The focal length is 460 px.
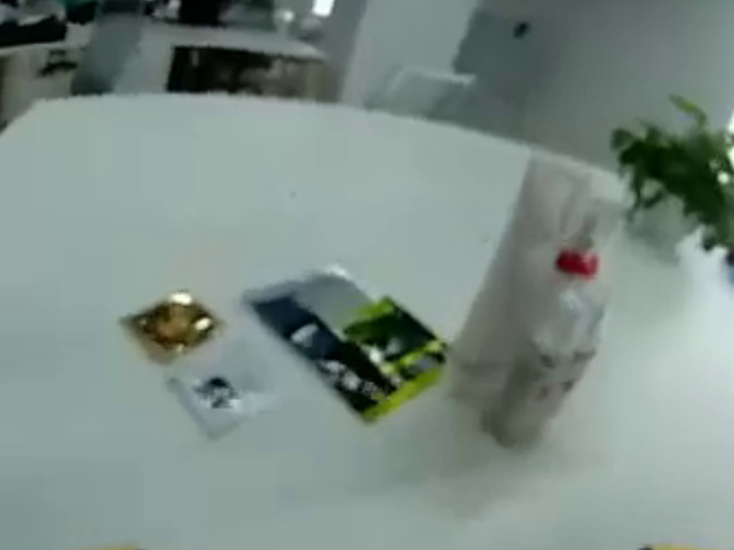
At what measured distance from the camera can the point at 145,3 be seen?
10.554 ft

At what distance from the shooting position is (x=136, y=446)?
0.243 metres

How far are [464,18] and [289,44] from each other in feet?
3.854

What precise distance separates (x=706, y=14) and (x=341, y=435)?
9.800 ft

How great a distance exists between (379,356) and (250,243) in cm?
19.3

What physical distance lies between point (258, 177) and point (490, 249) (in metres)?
0.321

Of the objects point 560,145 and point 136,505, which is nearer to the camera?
point 136,505

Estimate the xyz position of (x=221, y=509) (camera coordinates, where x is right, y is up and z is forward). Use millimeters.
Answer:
(-82, -126, 224)

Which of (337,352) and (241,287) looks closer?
(337,352)

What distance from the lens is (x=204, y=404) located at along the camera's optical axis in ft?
0.930

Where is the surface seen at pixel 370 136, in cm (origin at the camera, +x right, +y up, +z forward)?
(0.4, 28.3, 91.8)

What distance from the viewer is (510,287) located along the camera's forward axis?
0.289 m

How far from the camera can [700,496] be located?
296 mm

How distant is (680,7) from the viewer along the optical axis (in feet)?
6.442

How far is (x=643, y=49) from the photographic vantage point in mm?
2237

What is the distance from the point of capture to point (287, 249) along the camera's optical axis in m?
0.467

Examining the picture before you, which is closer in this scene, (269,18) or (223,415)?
(223,415)

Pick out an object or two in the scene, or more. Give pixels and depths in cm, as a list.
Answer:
- small pale card (210,398): 28.9 cm
- small gold packet (171,326): 33.6 cm
- white table (77,524): 18.9 cm
